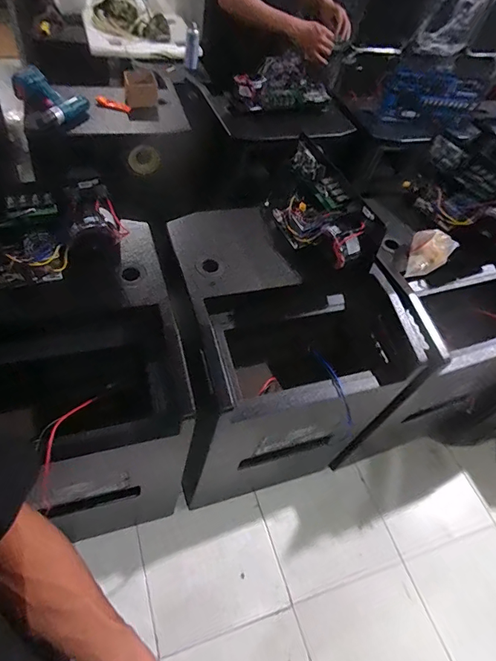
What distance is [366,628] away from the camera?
1286mm

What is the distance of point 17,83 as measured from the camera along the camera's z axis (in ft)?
3.530

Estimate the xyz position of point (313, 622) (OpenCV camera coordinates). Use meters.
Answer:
(0.183, 0.820, 1.273)

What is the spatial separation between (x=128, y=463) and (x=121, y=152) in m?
0.898

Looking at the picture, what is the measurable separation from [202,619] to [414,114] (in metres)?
1.699

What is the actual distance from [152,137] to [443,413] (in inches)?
48.58

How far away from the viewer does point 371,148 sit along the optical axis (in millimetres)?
1455

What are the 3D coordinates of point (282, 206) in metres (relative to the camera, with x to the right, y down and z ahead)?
(0.087, -0.317, 1.079)

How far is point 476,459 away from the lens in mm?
1734

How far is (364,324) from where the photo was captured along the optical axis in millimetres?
1034

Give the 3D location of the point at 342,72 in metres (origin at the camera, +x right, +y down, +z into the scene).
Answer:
(0.460, -1.262, 2.044)

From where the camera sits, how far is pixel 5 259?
779 mm

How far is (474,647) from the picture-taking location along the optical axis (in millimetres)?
1308

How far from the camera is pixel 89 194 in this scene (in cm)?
78.4

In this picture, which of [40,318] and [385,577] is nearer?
[40,318]

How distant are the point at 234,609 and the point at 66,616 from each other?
3.232 feet

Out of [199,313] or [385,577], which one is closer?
[199,313]

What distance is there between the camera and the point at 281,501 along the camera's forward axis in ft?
4.702

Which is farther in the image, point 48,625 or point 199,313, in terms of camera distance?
point 199,313

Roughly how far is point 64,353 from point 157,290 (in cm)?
22.5

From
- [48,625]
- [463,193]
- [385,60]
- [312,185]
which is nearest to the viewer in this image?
[48,625]

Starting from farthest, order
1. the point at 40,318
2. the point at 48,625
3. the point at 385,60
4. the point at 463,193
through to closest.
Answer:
the point at 385,60 → the point at 463,193 → the point at 40,318 → the point at 48,625

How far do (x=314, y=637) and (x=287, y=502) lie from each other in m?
0.349
